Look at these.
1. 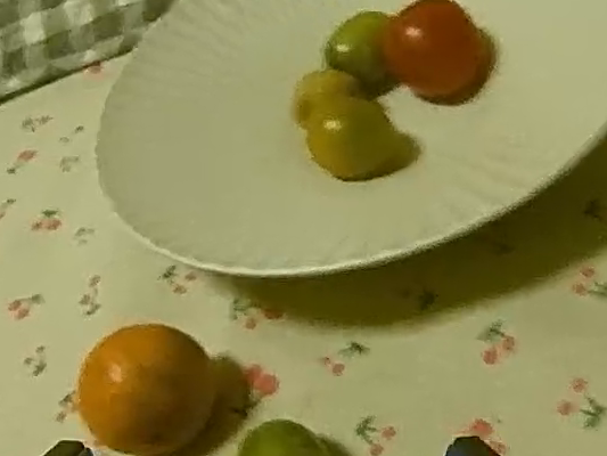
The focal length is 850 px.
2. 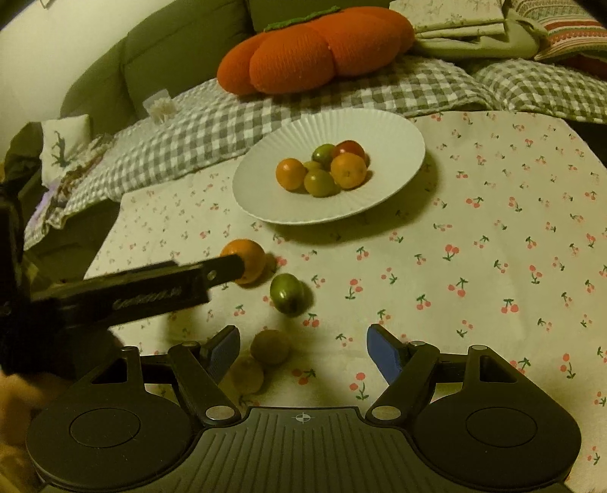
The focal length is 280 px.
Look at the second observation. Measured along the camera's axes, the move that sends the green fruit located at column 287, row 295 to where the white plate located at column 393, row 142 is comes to 10.9 centimeters to the right, 15.5 centimeters up and 6.6 centimeters forward.
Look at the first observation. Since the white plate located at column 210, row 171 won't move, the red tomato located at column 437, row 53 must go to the left in the image to meet it.
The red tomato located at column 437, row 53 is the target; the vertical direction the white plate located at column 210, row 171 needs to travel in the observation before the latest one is up.
